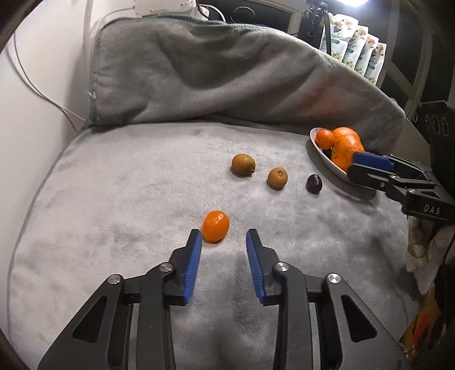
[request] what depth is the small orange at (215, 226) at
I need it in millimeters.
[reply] about 148 mm
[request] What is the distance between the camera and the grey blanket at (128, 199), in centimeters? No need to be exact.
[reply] about 17 cm
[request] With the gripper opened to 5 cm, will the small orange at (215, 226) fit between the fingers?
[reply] yes
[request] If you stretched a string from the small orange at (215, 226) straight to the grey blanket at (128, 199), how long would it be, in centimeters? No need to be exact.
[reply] about 10 cm
